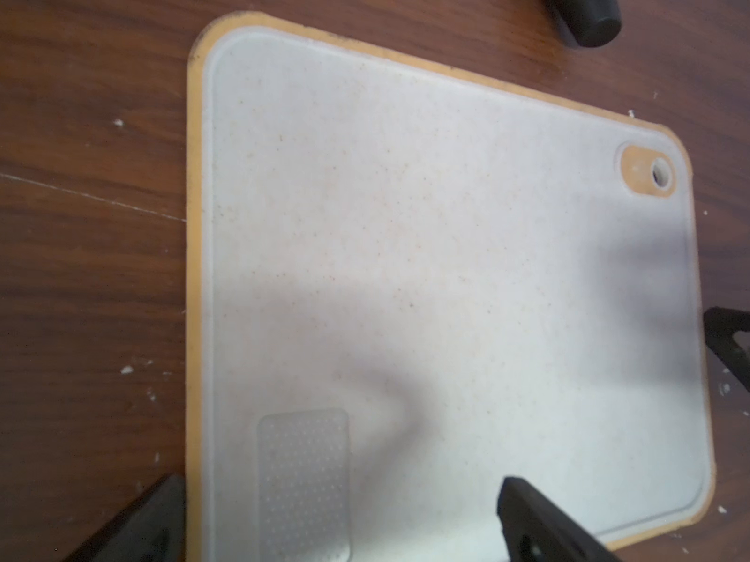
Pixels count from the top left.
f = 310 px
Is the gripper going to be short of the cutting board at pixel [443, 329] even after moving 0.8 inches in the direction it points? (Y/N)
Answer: Y
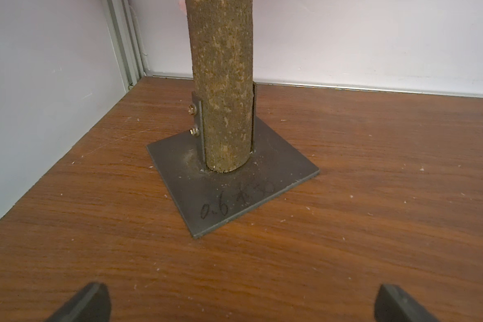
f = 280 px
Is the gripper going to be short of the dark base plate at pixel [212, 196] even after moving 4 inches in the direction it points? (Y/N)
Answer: Y
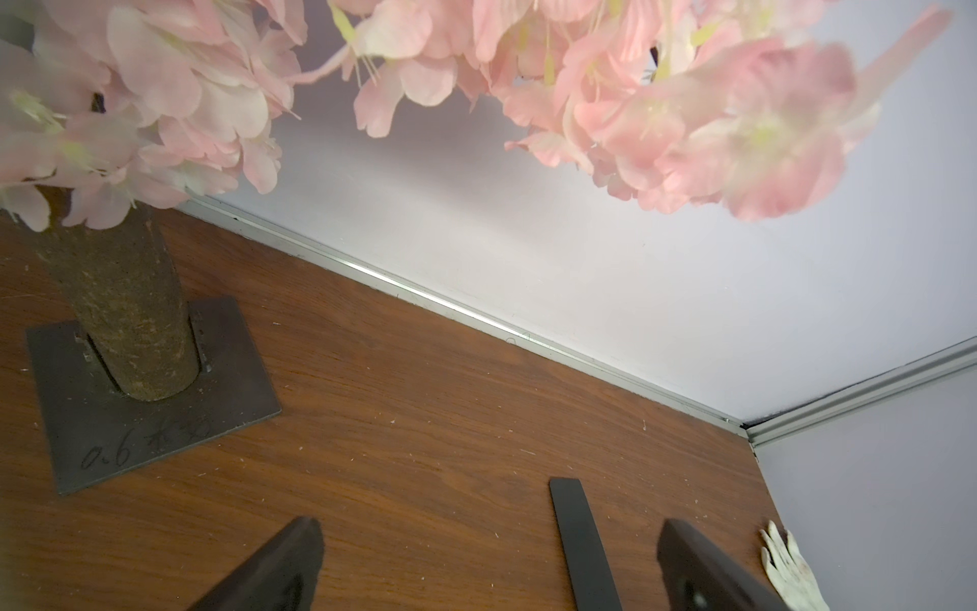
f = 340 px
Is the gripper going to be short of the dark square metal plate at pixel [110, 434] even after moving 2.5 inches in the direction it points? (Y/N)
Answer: Y
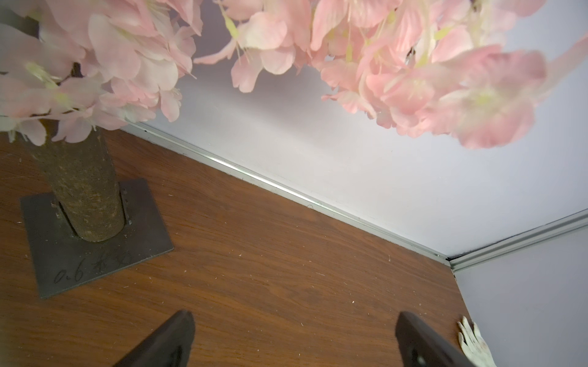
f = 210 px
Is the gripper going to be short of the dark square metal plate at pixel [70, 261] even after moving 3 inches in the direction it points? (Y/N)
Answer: Y
